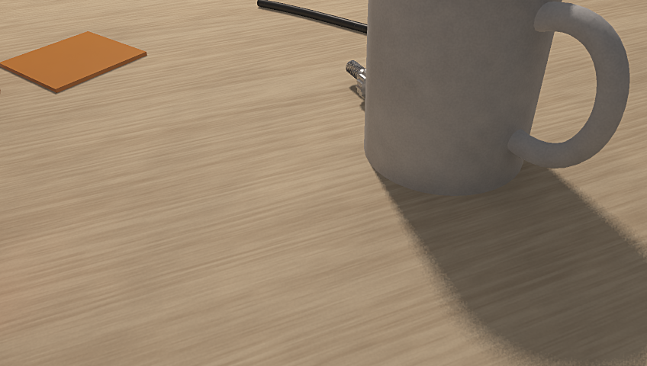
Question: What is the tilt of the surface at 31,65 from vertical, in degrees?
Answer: 90

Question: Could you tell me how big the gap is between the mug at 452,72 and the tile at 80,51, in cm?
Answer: 17

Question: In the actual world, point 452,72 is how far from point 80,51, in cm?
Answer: 27

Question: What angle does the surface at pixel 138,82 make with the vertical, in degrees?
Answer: 90

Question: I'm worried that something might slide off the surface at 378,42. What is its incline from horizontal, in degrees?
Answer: 90

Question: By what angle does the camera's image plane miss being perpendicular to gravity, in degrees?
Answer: 53

